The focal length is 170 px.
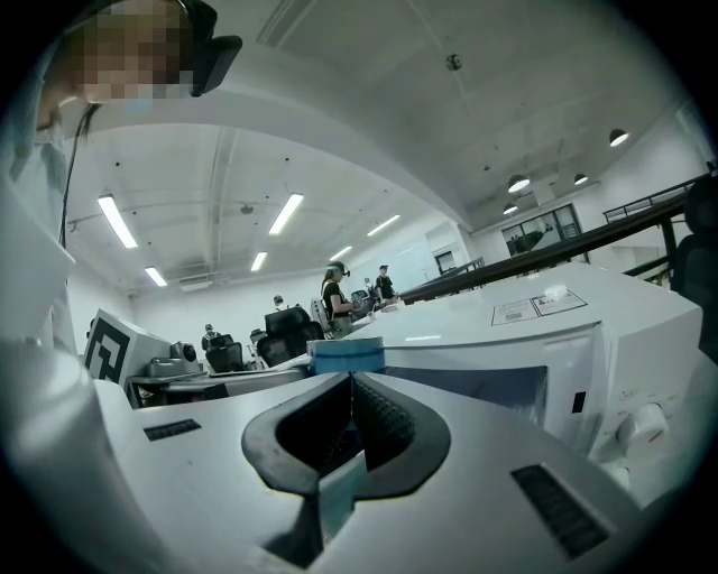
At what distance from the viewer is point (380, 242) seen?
17.349ft

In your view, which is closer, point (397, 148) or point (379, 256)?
point (397, 148)

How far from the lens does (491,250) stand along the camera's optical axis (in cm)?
458.3

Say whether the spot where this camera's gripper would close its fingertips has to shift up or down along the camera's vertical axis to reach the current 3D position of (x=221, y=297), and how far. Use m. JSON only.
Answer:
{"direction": "down", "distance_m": 0.274}

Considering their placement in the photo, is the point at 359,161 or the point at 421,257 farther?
the point at 421,257

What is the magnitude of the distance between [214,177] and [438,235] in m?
5.269

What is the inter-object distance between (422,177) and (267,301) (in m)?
5.072

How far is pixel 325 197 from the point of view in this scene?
3.563m

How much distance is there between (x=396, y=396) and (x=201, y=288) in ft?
19.276

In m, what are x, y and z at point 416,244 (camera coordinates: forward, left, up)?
(4.782, -1.729, 1.227)

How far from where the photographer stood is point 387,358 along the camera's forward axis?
0.204 meters

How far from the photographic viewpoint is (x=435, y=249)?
464.9cm

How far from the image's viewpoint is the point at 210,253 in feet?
11.384

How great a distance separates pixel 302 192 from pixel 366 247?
2.806m

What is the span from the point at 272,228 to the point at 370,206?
105.25 inches

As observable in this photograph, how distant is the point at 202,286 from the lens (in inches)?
150.61

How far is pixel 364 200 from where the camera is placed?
4.002 m

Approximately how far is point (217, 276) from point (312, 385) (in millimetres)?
5785

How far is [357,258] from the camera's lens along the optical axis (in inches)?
218.69

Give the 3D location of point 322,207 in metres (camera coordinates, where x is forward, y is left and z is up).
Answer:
(3.850, 0.864, 1.906)

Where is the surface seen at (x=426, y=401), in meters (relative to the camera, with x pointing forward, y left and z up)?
(0.068, -0.032, -0.055)

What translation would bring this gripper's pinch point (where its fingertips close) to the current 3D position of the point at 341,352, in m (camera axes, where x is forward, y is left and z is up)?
(0.024, 0.006, 0.000)

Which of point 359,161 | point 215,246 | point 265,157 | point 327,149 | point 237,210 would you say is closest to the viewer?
point 327,149

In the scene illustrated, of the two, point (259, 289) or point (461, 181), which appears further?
point (259, 289)

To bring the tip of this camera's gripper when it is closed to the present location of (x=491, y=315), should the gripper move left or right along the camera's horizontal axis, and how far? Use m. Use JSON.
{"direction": "right", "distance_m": 0.156}

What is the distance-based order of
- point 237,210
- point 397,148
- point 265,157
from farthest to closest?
1. point 237,210
2. point 265,157
3. point 397,148

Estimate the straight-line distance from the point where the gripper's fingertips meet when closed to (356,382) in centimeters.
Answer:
1.3
